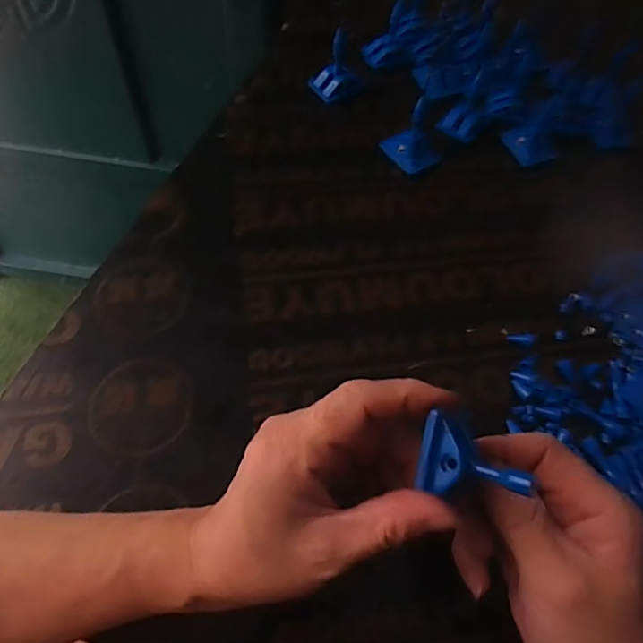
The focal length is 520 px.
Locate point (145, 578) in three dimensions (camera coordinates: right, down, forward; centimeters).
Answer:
(-7.8, 11.5, 23.3)

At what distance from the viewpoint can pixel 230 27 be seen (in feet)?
2.19

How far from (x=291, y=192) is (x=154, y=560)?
29.5 centimetres

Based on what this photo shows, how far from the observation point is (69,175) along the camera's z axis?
3.548ft

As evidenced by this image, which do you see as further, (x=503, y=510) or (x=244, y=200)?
(x=244, y=200)

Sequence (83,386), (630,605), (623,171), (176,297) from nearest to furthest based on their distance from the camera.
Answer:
(630,605)
(83,386)
(176,297)
(623,171)

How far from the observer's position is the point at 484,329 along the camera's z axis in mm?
380

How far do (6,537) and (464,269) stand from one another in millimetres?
332

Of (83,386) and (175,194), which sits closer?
(83,386)

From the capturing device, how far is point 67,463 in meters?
0.31

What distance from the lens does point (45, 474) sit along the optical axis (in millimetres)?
310

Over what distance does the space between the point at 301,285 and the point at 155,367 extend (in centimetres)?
11.9

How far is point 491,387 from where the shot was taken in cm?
36.2

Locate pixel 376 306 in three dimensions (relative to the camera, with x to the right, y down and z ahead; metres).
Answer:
(0.040, -0.011, 0.383)

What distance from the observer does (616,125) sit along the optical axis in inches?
19.28

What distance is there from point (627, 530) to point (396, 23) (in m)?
0.47

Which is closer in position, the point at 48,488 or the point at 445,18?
the point at 48,488

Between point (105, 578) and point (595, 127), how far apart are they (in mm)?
534

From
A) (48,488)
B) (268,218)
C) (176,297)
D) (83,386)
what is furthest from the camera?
(268,218)

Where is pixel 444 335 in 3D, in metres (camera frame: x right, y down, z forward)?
(0.089, 0.010, 0.376)

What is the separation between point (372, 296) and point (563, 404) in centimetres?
14.9

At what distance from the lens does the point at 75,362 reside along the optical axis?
13.52 inches

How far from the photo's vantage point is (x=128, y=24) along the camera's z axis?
27.84 inches
